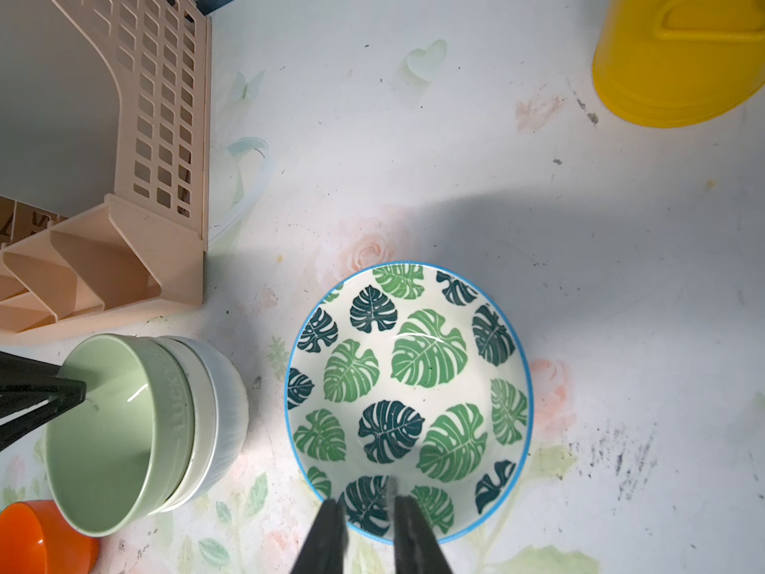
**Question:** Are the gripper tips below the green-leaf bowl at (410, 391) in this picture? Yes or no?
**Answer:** Yes

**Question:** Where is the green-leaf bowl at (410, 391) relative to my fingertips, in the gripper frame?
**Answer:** Right: 3.0 centimetres / down: 4.5 centimetres / forward: 10.7 centimetres

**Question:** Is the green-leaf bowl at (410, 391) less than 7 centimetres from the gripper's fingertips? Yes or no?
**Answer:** No

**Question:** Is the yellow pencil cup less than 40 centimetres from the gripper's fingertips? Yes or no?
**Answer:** Yes

